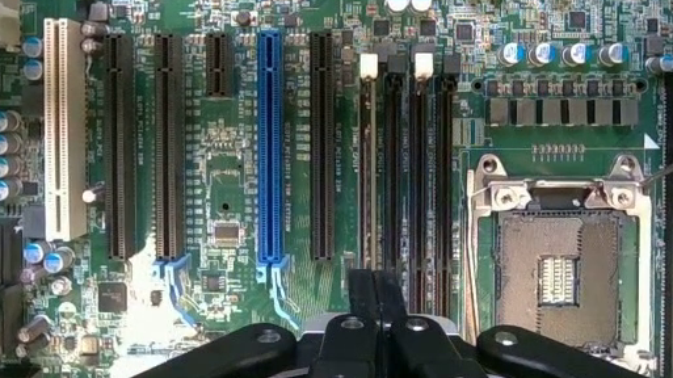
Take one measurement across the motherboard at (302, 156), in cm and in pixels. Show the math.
Actual span ~ 26.8 cm
Opposite edges: (7, 173), (670, 137)
Apparent span = sqrt((670 - 7)**2 + (173 - 137)**2) = 664 px
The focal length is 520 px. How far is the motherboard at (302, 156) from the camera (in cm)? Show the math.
Depth = focal length * actual span / apparent span = 520 * 26.8 / 664 = 21.0 cm
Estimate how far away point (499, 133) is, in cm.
20.9
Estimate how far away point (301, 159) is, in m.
0.210
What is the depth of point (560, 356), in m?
0.100
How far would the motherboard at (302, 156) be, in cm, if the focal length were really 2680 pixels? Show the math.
Depth = focal length * actual span / apparent span = 2680 * 26.8 / 664 = 108.2 cm
